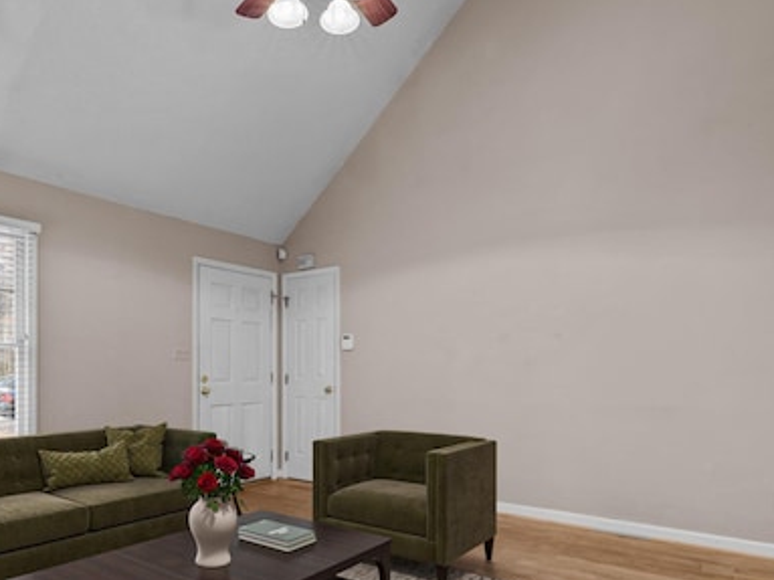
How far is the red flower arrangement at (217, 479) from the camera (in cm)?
228.1
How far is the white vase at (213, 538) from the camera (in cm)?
229.7
